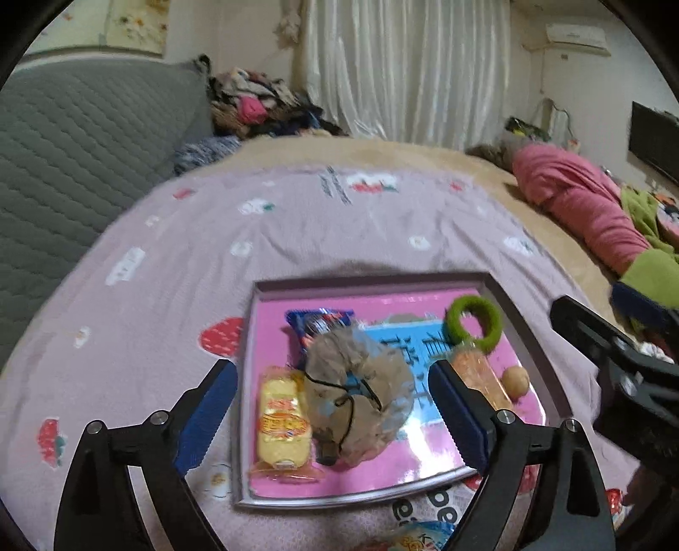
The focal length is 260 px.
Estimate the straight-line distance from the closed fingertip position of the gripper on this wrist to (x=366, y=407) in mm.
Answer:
56

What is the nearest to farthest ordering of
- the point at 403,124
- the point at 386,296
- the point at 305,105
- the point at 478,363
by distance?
the point at 478,363
the point at 386,296
the point at 305,105
the point at 403,124

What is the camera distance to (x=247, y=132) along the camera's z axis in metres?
1.27

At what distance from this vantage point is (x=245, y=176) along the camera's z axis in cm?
63.7

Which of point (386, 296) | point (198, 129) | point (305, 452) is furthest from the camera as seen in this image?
point (198, 129)

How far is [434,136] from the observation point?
2164 millimetres

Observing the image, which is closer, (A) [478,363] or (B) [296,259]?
(A) [478,363]

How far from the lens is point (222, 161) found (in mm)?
885

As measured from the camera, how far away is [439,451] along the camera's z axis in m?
0.18

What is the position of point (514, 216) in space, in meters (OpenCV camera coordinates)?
(0.479, -0.198, 0.561)

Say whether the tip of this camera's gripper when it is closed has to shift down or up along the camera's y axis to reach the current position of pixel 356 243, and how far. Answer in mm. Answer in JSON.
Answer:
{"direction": "up", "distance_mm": 106}

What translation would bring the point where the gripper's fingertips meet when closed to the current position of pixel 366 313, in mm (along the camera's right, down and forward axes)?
(36, -9, 160)

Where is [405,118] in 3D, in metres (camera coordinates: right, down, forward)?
(0.658, -1.620, 2.020)

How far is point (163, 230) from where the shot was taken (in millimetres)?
409

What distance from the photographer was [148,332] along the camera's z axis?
246mm

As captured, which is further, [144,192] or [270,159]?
[270,159]

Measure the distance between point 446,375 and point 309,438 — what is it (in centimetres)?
11.8

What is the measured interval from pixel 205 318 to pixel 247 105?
4.968 feet

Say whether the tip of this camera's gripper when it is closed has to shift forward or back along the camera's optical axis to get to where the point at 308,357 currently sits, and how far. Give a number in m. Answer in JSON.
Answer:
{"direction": "forward", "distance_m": 0.068}

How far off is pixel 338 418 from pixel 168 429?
11.8cm

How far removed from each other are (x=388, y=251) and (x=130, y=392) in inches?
14.65

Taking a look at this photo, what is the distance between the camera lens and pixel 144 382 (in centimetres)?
20.0

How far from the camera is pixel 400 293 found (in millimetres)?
315

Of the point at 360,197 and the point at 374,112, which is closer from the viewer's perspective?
the point at 360,197

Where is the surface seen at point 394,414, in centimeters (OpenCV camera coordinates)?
(4.5, 9.4, 18.0)

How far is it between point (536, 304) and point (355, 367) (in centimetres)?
31.2

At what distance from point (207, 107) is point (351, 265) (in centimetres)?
143.9
